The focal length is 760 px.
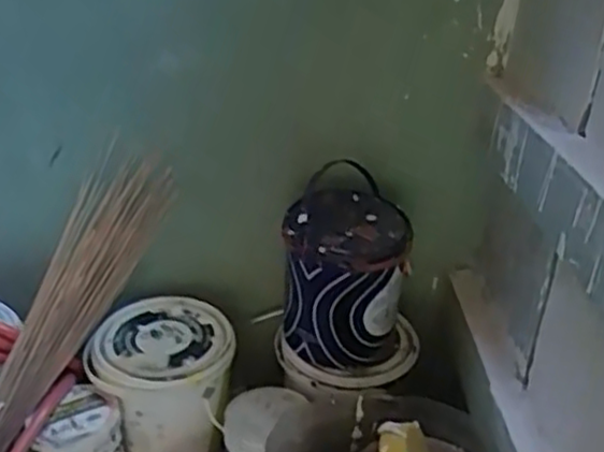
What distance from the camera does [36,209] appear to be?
97.9 centimetres

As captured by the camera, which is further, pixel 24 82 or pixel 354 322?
pixel 24 82

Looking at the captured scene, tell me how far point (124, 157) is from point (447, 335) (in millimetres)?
471

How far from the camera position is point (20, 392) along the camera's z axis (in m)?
0.885

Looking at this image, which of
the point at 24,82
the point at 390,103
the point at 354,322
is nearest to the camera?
the point at 354,322

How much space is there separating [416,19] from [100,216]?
464 millimetres

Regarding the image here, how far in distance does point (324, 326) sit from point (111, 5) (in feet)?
1.537

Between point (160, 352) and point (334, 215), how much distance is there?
0.906 ft

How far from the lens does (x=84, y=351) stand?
94.6 cm

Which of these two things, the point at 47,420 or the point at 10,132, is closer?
the point at 47,420

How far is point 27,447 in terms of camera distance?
0.871m

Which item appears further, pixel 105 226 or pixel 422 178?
pixel 422 178

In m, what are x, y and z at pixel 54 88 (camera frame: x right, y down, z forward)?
(-0.310, -0.172, 0.964)

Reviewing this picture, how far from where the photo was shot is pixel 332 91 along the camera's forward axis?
1.179 meters

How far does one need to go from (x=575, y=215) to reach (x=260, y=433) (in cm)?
47.1

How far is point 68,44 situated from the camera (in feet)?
3.122

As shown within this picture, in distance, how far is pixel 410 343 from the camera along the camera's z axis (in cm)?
98.6

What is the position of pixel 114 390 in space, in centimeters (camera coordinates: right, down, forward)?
(-22.4, 19.7, 91.0)

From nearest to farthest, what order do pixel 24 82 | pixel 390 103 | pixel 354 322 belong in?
pixel 354 322
pixel 24 82
pixel 390 103

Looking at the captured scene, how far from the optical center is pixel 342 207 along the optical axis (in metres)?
0.923

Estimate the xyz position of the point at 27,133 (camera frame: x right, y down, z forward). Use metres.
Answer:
(-0.351, -0.118, 0.983)

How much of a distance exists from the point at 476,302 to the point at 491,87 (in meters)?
0.302

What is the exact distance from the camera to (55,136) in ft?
3.189
